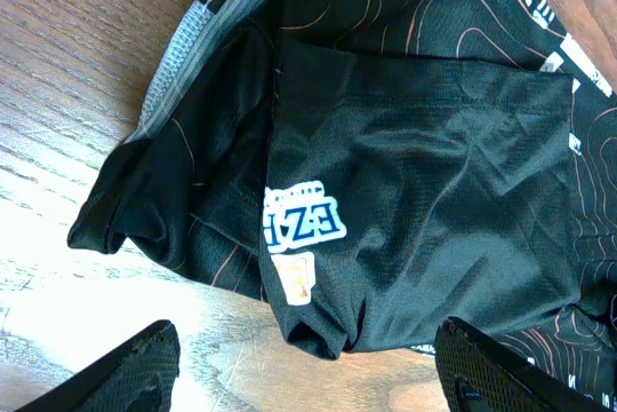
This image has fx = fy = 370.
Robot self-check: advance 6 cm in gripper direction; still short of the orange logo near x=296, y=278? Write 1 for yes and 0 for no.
0
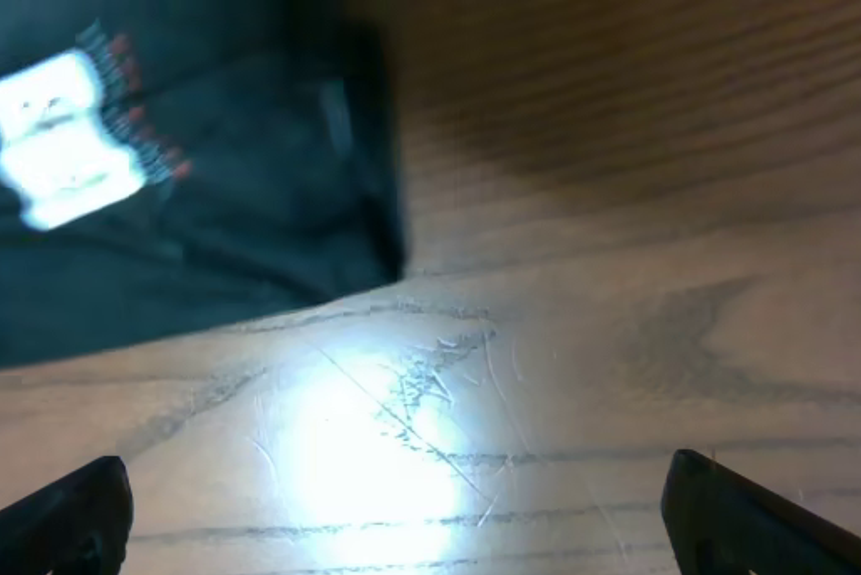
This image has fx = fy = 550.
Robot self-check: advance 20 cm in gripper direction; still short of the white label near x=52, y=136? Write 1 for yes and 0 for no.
0
